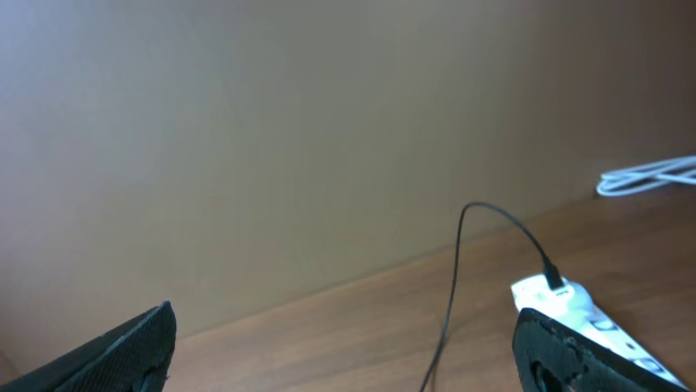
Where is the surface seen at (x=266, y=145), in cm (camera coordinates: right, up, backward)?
(-13.6, 8.8, -62.0)

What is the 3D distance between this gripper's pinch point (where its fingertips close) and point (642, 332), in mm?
408

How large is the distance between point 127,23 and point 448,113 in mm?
546

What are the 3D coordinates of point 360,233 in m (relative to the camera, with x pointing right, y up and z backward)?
(0.030, -0.071, -0.663)

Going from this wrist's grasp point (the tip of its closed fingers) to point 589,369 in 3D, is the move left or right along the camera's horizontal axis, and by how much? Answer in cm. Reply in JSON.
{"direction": "right", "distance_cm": 4.7}

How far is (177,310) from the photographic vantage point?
2.470 feet

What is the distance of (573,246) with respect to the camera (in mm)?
510

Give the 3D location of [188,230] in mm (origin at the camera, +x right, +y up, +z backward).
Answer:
(-304, -68, -687)

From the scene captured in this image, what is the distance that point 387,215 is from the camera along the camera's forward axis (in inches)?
25.44

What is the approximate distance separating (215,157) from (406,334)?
437mm

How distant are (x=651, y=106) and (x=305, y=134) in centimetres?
55.9

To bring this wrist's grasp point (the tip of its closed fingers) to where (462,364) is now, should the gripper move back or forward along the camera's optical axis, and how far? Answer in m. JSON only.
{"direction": "forward", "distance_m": 0.314}

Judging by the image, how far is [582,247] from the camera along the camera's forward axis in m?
0.50

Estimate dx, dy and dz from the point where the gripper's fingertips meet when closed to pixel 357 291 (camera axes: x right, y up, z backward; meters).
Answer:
(0.024, -0.142, -0.559)

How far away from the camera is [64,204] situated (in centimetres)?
68.8

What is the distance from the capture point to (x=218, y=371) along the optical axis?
606 millimetres

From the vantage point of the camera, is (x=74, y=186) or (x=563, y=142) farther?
(x=74, y=186)

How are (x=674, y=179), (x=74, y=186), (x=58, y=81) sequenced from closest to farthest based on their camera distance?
(x=674, y=179) < (x=58, y=81) < (x=74, y=186)

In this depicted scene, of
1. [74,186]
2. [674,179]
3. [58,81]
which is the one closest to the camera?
[674,179]

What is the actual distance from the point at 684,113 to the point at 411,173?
1.428 ft

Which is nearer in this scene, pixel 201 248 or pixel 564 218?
pixel 564 218

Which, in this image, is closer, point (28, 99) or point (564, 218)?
point (564, 218)

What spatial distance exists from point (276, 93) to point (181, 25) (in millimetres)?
185

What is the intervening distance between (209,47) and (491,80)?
458 mm

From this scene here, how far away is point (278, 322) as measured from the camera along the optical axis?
66.8cm

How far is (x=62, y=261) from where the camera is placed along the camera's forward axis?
73.4 cm

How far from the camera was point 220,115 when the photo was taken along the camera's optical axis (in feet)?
2.00
